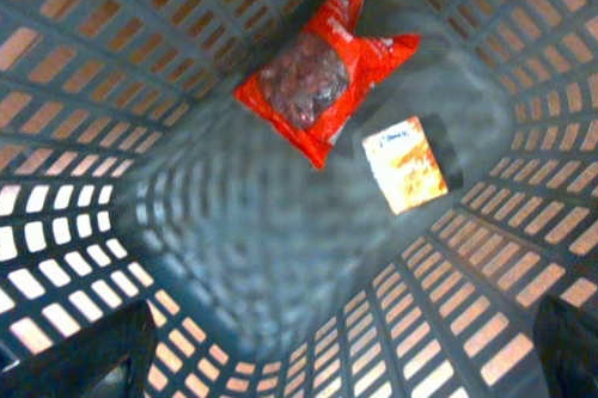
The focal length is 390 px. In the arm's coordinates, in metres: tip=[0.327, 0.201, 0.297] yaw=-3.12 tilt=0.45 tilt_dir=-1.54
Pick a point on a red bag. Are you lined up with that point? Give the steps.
Red bag: at (305, 92)
Where the gripper would land: (347, 216)
Gap right in the image ≈ -0.036 m
Gap up in the image ≈ 0.106 m
Image right, in the arm's axes = (cos(yaw), sin(yaw)) = (cos(-3.12), sin(-3.12)) = (-1.000, -0.022)
Image up, in the arm's axes = (-sin(yaw), cos(yaw)) = (0.022, -1.000)
Move = gap right × image right + gap up × image up = -0.036 × (-1.000, -0.022) + 0.106 × (0.022, -1.000) = (0.038, -0.105) m
New position = tip + move = (0.327, 0.201) + (0.038, -0.105) = (0.365, 0.096) m
Distance to move = √(0.038² + (-0.105)²) = 0.112 m
Lined up (within 0.02 m)? 0.112 ≥ 0.02, so no
